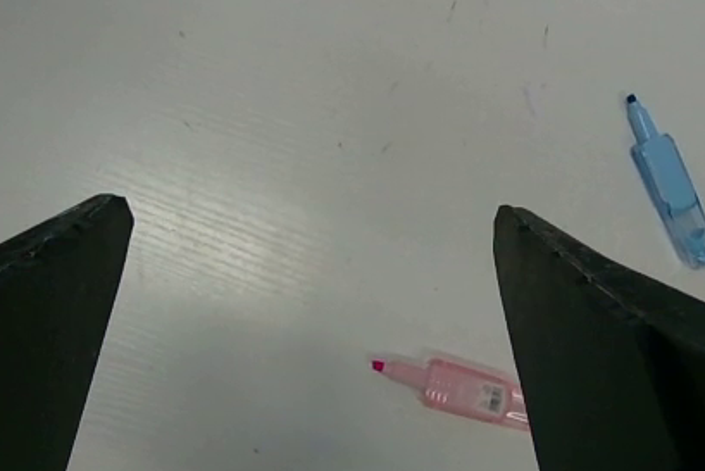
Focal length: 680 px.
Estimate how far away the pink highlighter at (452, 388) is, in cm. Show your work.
True size ≈ 2.6 cm
Edges: (446, 412), (458, 365)
Size in pixels = √((458 − 446)² + (412 − 365)²) = 49 px
Distance = focal length × true size ÷ size in pixels = 680 × 2.6 ÷ 49 = 36.1 cm
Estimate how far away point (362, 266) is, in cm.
39.2
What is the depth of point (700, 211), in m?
0.418
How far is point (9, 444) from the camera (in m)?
0.098
